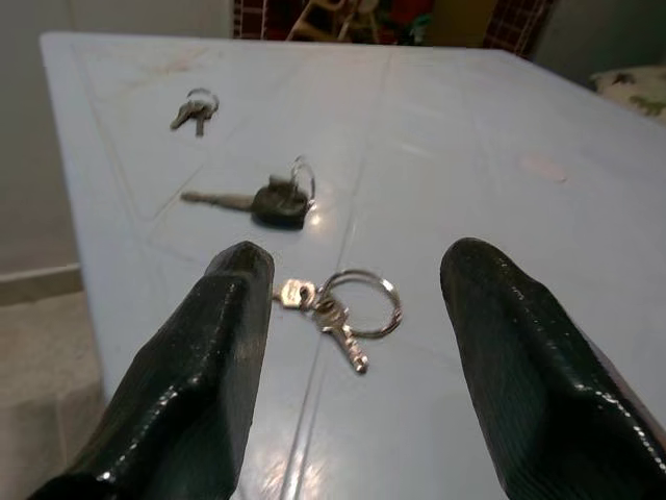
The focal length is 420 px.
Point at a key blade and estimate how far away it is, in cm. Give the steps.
Location: (236, 202)
Endpoints: (181, 199), (251, 203)
Apparent span = sqrt((251 - 181)**2 + (203 - 199)**2) = 70 px
Real span ~ 4.6 cm
Distance = focal length * real span / apparent span = 420 * 4.6 / 70 = 27.6 cm
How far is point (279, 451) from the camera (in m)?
0.161
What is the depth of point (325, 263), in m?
0.252
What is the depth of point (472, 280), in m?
0.087
